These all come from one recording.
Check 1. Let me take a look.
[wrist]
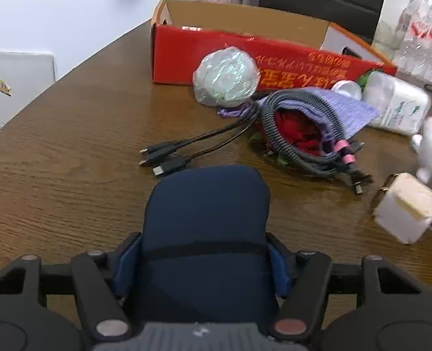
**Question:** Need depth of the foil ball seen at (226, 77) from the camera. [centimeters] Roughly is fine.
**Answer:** Roughly 28 centimetres.

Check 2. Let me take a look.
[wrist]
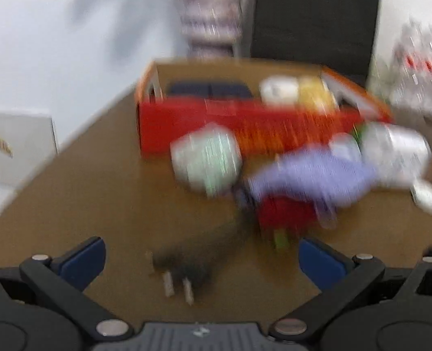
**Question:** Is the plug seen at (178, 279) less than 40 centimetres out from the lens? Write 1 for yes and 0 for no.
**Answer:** 1

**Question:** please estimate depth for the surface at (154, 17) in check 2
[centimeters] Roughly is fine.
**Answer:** Roughly 65 centimetres.

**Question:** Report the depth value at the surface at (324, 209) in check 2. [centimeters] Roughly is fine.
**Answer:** Roughly 24 centimetres.

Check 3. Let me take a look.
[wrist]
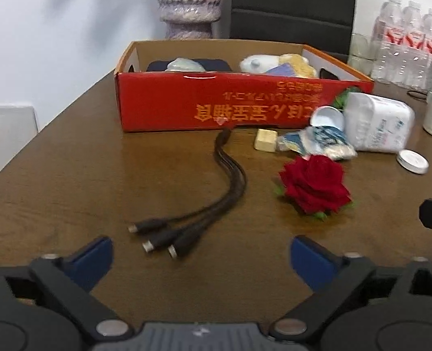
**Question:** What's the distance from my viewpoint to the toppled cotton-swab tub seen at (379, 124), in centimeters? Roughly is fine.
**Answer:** Roughly 31 centimetres.

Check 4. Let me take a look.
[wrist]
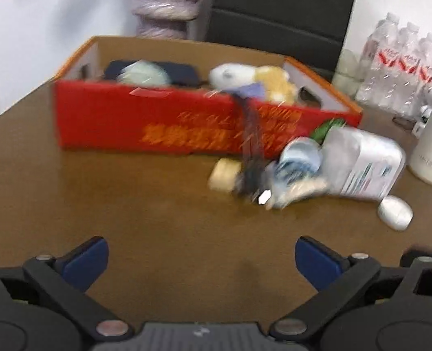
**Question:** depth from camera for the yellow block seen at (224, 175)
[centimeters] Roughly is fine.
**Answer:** Roughly 27 centimetres.

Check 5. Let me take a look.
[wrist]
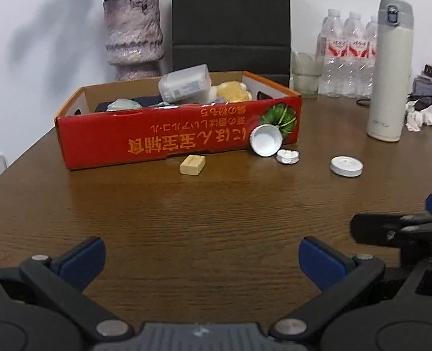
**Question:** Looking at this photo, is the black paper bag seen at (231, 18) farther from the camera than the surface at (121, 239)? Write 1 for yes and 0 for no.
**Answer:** 1

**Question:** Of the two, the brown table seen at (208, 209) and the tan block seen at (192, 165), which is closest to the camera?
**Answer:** The brown table.

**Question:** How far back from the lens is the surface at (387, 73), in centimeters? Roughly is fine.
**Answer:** Roughly 40 centimetres.

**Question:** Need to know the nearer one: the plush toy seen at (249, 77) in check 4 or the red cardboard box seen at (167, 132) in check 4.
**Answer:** The red cardboard box.

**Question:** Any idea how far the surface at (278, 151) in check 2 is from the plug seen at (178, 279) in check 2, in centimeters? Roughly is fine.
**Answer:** Roughly 21 centimetres.

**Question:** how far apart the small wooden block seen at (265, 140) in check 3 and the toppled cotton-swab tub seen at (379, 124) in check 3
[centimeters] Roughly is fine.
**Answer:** Roughly 14 centimetres.

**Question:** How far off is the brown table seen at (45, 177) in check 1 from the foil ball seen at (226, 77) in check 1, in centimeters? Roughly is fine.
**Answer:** Roughly 18 centimetres.

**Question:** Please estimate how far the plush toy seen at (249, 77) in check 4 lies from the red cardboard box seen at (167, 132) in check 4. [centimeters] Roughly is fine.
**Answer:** Roughly 21 centimetres.

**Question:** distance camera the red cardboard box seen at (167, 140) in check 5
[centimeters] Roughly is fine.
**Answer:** Roughly 37 centimetres.

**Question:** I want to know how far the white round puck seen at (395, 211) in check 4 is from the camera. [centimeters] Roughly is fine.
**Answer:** Roughly 28 centimetres.

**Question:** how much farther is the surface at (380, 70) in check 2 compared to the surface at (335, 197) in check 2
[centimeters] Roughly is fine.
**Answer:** Roughly 36 centimetres.

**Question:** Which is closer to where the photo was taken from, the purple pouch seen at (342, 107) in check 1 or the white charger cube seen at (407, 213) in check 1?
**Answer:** The white charger cube.

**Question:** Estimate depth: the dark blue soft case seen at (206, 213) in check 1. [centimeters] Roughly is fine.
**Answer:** Roughly 13 centimetres.

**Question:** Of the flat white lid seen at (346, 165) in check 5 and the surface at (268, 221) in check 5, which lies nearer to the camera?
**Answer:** The surface at (268, 221) in check 5.

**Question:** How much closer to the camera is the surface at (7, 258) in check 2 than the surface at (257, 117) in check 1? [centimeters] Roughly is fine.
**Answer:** 7 centimetres.

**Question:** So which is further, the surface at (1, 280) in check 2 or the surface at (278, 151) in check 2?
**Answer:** The surface at (278, 151) in check 2.

